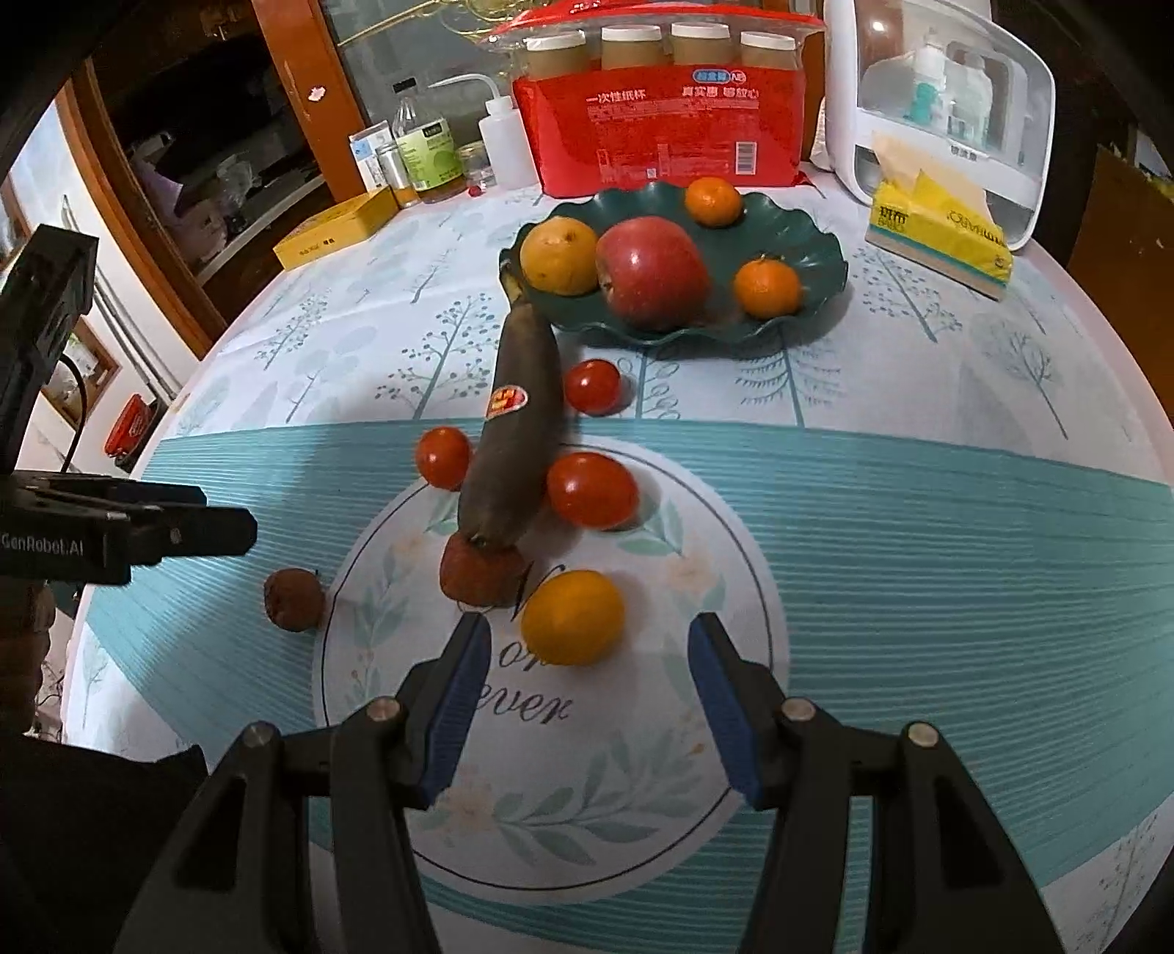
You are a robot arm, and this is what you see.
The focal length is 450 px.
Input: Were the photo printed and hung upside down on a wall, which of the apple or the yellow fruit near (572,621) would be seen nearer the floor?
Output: the apple
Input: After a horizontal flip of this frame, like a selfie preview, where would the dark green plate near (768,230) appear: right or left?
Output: left
